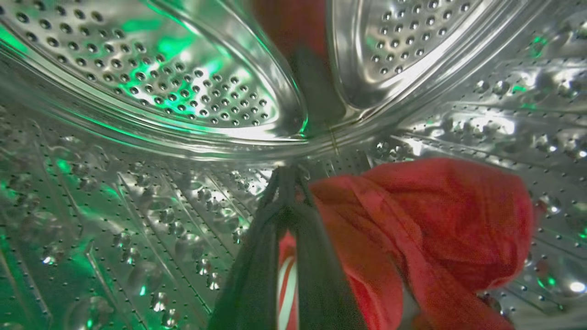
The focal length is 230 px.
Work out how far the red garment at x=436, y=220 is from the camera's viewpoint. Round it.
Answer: Approx. 17 cm.
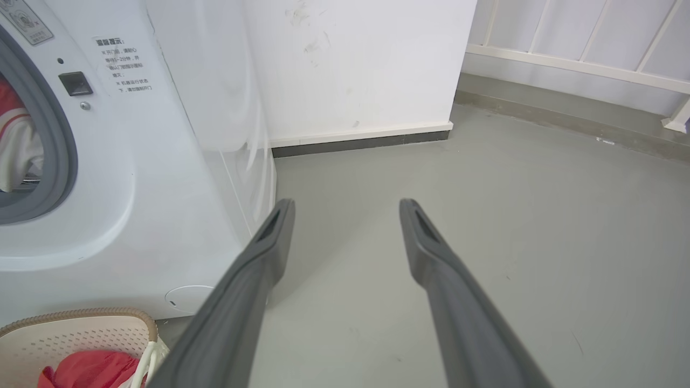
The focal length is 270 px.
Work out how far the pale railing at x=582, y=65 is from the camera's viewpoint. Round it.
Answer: Approx. 115 cm.
